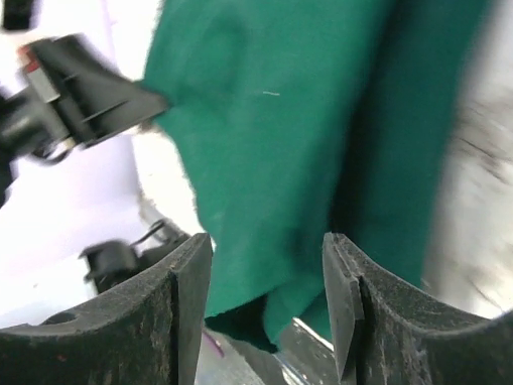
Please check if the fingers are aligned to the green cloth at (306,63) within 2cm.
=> No
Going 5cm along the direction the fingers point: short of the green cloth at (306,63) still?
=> Yes
